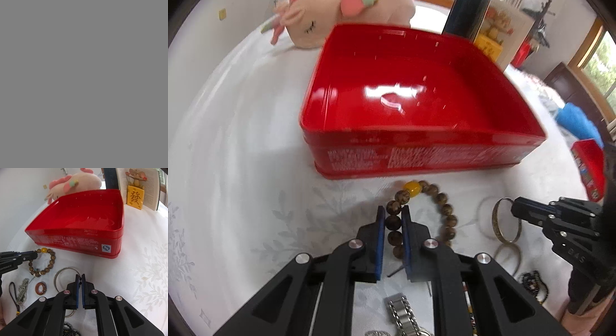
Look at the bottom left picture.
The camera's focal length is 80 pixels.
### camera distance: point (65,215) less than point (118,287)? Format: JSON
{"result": false}

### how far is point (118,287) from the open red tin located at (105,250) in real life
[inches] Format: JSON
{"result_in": 2.5}

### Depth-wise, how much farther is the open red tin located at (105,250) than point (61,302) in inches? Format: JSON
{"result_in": 2.7}

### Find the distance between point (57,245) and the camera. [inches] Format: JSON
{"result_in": 6.9}

